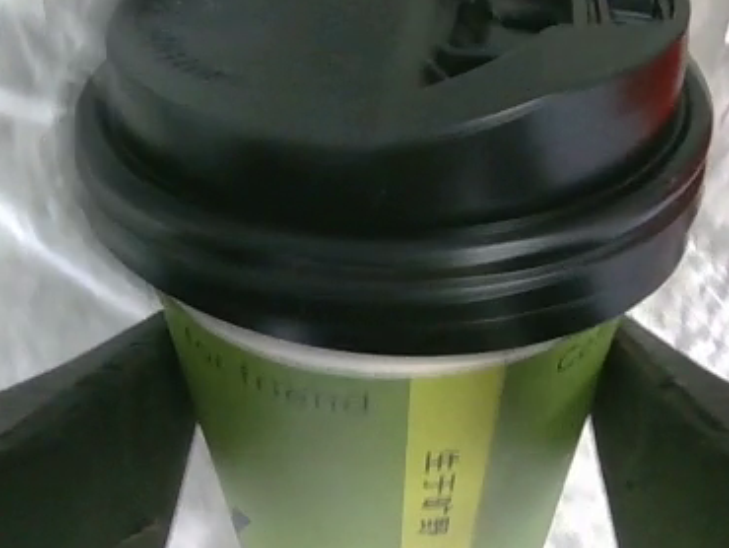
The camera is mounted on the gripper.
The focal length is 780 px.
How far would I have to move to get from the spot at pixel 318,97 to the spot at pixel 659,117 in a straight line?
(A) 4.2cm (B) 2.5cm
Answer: (A) 4.2cm
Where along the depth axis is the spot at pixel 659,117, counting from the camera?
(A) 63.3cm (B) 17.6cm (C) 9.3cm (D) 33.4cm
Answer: (C) 9.3cm
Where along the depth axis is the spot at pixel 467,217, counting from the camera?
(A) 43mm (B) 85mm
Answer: (B) 85mm
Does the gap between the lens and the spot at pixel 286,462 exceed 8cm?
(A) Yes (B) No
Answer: (A) Yes
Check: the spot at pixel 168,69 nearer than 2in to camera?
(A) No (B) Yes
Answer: (A) No
